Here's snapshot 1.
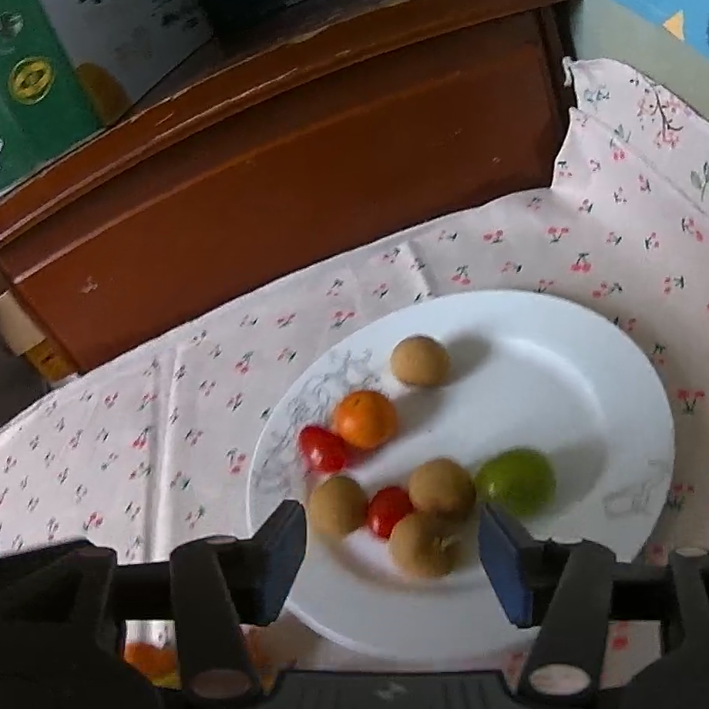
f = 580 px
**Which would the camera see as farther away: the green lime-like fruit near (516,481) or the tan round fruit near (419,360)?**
the tan round fruit

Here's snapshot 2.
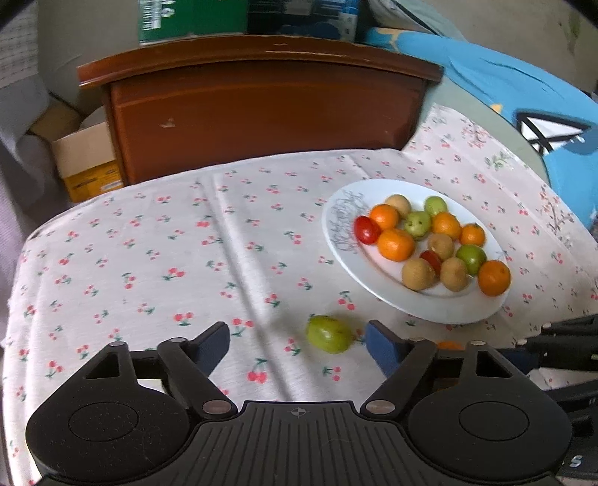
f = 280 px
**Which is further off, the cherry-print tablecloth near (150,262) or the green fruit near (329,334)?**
the cherry-print tablecloth

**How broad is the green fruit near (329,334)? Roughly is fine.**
2cm

